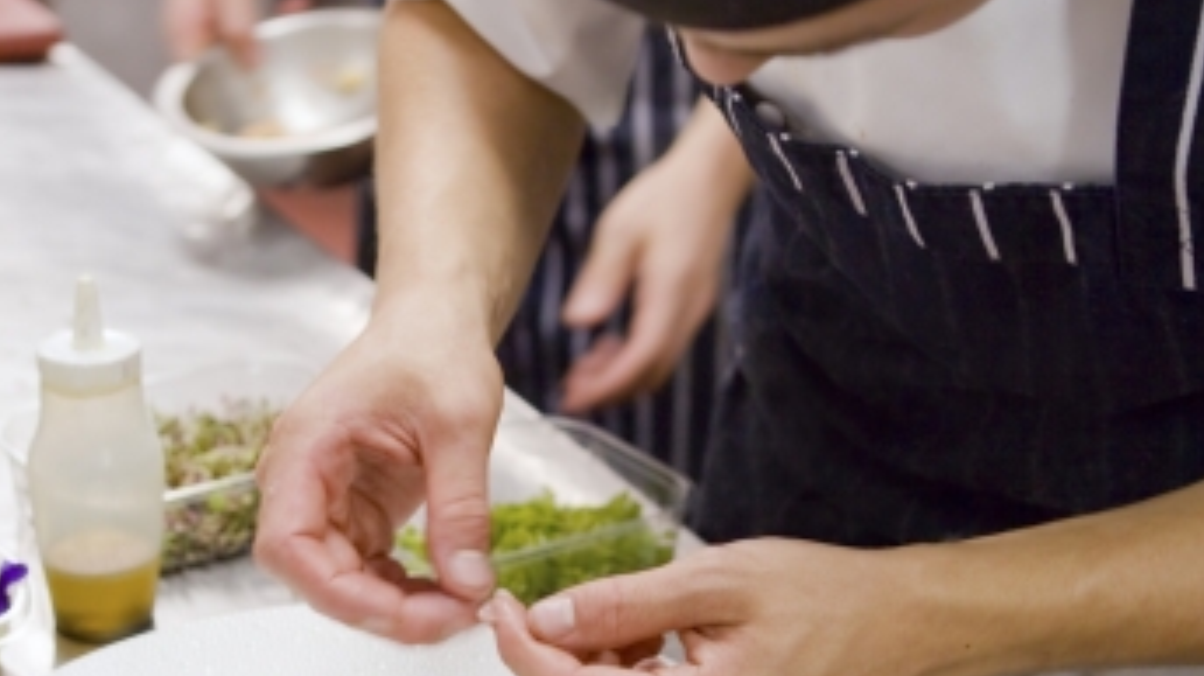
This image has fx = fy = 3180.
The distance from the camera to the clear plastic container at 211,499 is 1.45 m.
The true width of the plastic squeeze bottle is 0.06 m.
